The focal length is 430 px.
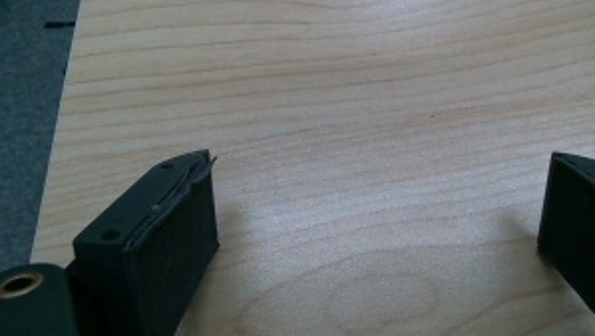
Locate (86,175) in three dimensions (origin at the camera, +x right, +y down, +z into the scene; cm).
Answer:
(-5.4, 0.2, 11.8)

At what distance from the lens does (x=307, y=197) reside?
10.9cm

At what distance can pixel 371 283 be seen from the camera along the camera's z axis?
9.8 cm

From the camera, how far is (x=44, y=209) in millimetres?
114

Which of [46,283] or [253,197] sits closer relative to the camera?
[46,283]

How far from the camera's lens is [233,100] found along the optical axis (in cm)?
12.4

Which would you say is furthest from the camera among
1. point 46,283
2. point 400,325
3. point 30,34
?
point 30,34

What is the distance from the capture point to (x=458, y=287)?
96 mm

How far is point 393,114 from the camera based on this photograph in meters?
0.117

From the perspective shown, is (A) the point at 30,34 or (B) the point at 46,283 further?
(A) the point at 30,34

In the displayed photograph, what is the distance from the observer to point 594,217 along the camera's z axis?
0.232ft

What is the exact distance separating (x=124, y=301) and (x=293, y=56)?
0.086 m

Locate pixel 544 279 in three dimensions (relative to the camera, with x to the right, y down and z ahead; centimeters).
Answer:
(5.7, 2.6, 9.4)

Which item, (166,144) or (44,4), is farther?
(44,4)

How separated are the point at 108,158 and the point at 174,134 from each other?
0.058ft

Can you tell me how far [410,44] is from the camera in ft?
0.419

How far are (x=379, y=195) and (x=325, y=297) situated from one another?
0.028m

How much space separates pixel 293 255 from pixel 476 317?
0.043 m

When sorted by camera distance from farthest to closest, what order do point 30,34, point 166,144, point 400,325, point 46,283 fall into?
point 30,34 > point 166,144 > point 400,325 > point 46,283

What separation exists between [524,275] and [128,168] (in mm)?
102

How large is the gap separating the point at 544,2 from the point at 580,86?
3.4 centimetres

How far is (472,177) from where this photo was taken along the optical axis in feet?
0.351

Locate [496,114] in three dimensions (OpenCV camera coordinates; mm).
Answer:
(55, -15, 114)
